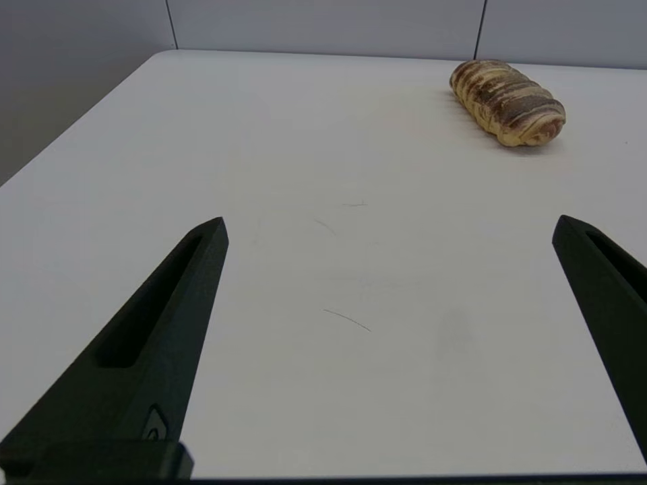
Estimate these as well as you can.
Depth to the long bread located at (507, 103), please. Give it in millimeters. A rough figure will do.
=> 387
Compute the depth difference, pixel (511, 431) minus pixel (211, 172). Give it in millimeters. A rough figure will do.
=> -177
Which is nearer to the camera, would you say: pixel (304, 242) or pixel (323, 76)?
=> pixel (304, 242)
